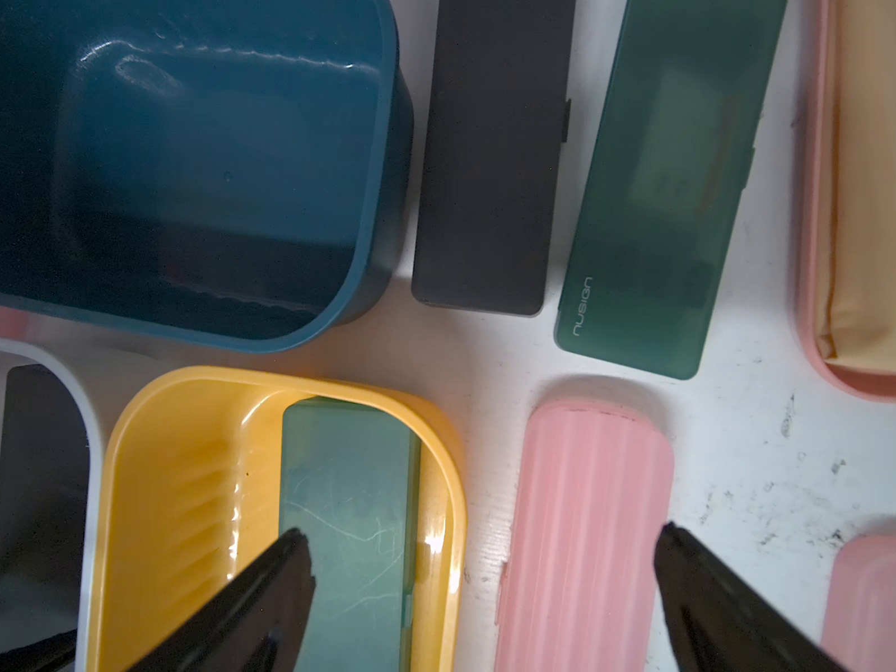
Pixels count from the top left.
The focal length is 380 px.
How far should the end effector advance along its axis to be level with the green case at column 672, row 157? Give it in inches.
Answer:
5.2 in along the approach axis.
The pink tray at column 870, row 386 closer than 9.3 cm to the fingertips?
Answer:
no
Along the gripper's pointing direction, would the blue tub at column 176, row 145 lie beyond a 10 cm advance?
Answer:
yes
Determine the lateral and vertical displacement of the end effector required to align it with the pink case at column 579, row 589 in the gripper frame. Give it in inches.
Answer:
Move the gripper 2.0 in to the right and 4.5 in down.
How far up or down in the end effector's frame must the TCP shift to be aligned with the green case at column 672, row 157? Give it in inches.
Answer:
It's 3.0 in up in the gripper's frame.
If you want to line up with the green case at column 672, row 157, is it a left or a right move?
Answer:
Right, as far as I can tell.
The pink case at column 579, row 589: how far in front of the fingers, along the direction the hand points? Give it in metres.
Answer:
About 0.059 m, forward only.
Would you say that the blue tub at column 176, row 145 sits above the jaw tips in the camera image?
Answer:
Yes.
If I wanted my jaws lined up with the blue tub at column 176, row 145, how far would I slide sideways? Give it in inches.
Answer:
About 7.3 in to the left.
